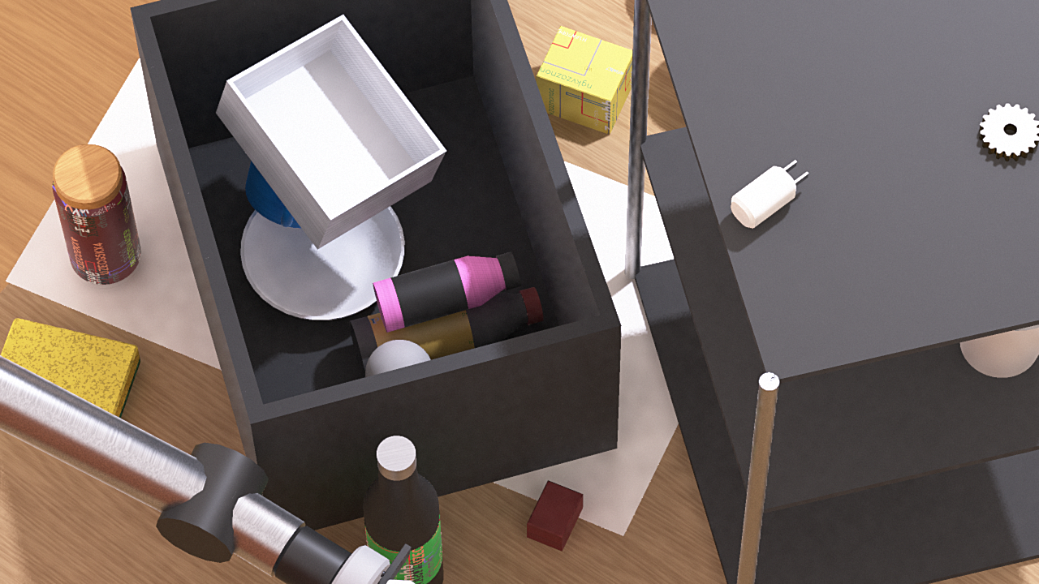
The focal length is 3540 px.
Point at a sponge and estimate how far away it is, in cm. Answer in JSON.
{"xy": [75, 362], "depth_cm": 297.9}
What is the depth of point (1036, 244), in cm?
254.8
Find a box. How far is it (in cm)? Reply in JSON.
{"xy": [585, 79], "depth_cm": 307.1}
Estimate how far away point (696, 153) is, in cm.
258.7
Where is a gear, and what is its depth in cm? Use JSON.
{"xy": [1014, 123], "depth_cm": 258.6}
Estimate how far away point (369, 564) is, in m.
2.708
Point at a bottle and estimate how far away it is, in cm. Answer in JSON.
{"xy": [443, 289], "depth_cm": 292.6}
